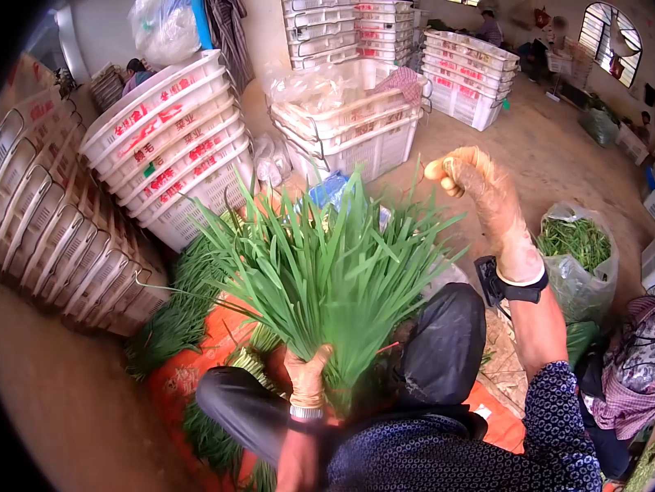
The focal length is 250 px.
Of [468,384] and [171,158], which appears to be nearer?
[468,384]

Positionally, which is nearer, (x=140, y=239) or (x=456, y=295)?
(x=456, y=295)

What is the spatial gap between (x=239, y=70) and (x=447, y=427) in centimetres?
149.6

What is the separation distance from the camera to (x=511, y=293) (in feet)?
0.800

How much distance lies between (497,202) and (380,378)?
30.78 inches

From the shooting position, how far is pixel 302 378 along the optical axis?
1.280ft

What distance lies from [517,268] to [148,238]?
124.7 centimetres

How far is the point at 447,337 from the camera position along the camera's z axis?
45.9 centimetres

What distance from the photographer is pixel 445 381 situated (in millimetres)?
429

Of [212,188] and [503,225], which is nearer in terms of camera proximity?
[503,225]

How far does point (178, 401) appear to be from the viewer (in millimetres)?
783

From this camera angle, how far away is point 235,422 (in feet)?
1.307

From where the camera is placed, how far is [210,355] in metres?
0.873

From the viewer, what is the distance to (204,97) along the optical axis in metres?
0.755

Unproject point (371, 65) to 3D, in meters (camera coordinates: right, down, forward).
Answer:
(0.219, -1.027, 1.153)

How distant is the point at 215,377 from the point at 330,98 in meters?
0.893

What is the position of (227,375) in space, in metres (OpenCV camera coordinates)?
(-0.229, 0.283, 0.475)

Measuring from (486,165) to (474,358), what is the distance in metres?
0.429

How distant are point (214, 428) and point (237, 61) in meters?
1.532

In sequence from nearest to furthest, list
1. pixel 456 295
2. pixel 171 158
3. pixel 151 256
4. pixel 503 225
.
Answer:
pixel 503 225 < pixel 456 295 < pixel 171 158 < pixel 151 256

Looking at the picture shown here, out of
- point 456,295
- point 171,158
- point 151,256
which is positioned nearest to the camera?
point 456,295

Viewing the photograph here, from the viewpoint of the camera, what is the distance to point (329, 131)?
0.869m

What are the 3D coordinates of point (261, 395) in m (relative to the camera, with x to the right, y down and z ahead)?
(-0.155, 0.328, 0.475)
